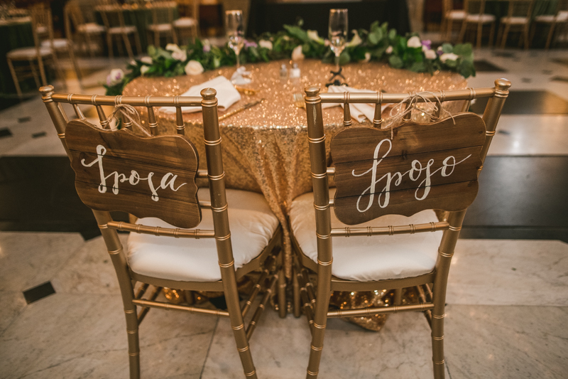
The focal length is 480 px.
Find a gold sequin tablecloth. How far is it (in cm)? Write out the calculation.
Location: (282, 125)
Endpoints: (143, 122), (466, 82)
Size in the image = sqrt((466 - 143)^2 + (122 - 82)^2) = 325 px
True size: about 95.2 cm
Depth = focal length * true size / size in the image = 480 * 95.2 / 325 = 140.6 cm
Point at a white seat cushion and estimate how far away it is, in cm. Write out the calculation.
Location: (369, 248)
Endpoints: (292, 230), (436, 257)
Size in the image = sqrt((436 - 292)^2 + (257 - 230)^2) = 147 px
True size: about 36.8 cm
Depth = focal length * true size / size in the image = 480 * 36.8 / 147 = 120.2 cm
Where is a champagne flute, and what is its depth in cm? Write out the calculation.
Location: (338, 33)
Endpoints: (337, 70), (338, 9)
Size in the image = sqrt((338 - 337)^2 + (70 - 9)^2) = 61 px
True size: about 20.8 cm
Depth = focal length * true size / size in the image = 480 * 20.8 / 61 = 163.7 cm
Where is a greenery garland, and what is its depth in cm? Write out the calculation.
Location: (300, 49)
Endpoints: (107, 77), (471, 46)
Size in the image = sqrt((471 - 107)^2 + (77 - 46)^2) = 365 px
True size: about 141.4 cm
Depth = focal length * true size / size in the image = 480 * 141.4 / 365 = 186.0 cm
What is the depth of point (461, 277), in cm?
176.7
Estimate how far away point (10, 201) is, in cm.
242.3
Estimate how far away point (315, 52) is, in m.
1.982
